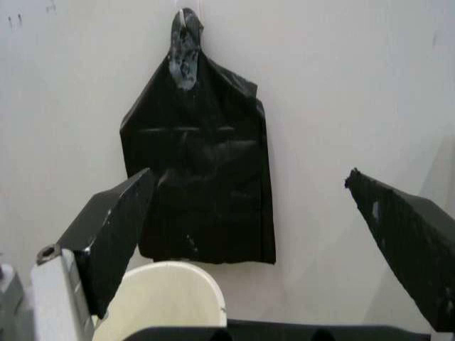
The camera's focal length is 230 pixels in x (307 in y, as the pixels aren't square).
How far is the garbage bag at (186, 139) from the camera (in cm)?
50.2
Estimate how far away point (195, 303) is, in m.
0.439
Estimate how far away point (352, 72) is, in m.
0.437
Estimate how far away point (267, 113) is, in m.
0.487
